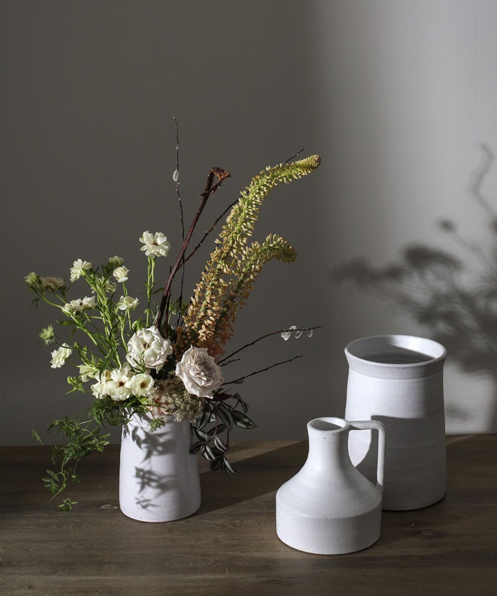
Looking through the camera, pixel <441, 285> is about 2.2 meters away.
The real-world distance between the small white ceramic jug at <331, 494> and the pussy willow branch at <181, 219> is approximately 0.5 meters.
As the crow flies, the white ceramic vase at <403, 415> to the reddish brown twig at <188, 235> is 0.4 meters.
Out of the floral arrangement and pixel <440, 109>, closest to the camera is the floral arrangement.
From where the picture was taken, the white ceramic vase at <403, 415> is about 1.8 meters away.
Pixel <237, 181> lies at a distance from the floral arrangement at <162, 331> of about 0.4 meters.
